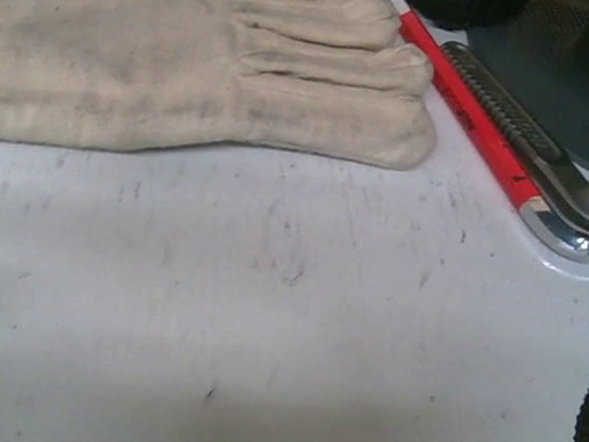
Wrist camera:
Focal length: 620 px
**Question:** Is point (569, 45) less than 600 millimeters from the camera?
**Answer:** Yes

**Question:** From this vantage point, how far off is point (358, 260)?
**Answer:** Approx. 214 millimeters

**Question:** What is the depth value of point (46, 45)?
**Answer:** Approx. 217 millimeters

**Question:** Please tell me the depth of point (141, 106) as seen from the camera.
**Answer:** Approx. 208 millimeters

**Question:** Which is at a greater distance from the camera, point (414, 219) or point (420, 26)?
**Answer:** Point (420, 26)

